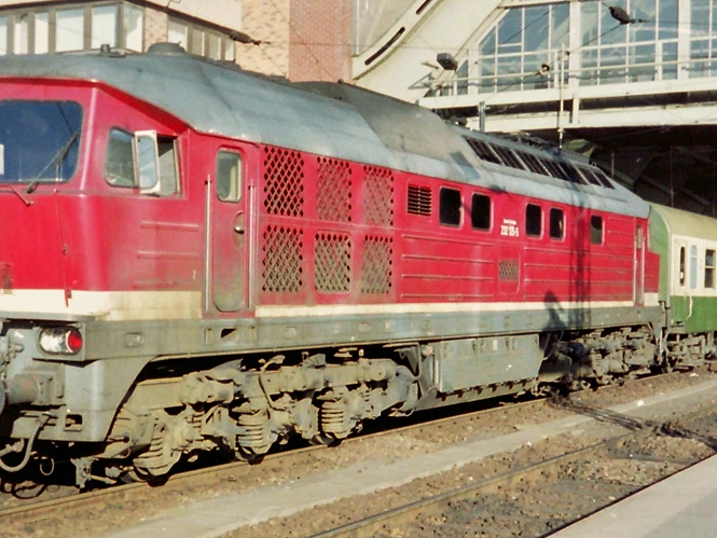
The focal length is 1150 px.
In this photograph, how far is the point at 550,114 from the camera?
30.2m

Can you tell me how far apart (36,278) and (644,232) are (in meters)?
15.6

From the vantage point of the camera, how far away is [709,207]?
3822cm

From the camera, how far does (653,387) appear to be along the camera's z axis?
23.2 meters

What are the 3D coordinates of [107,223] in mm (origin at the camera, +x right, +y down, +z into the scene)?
(-2120, -382, 9601)

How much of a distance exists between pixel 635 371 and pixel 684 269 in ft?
9.97

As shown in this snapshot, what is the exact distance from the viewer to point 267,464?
12833mm

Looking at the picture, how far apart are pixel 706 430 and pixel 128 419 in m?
9.92

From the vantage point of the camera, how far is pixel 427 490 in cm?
1201

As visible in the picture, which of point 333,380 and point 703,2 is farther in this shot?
point 703,2

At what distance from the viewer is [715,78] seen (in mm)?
28074

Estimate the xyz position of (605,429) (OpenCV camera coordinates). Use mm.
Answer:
(3585, 2340, 16910)

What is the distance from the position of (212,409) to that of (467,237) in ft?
18.0

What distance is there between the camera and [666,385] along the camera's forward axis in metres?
23.8

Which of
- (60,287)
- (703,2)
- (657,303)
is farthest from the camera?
(703,2)

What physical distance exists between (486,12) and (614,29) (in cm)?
435

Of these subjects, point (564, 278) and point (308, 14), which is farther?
point (308, 14)

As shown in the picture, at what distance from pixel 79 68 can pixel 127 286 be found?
1.95 m

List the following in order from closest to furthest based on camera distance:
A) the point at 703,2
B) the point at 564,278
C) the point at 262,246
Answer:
the point at 262,246 < the point at 564,278 < the point at 703,2

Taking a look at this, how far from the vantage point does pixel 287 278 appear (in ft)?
38.6

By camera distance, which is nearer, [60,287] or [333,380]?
[60,287]

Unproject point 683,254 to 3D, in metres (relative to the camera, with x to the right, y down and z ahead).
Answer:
(7.05, -0.30, 25.43)

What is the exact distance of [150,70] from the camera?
10.4 metres
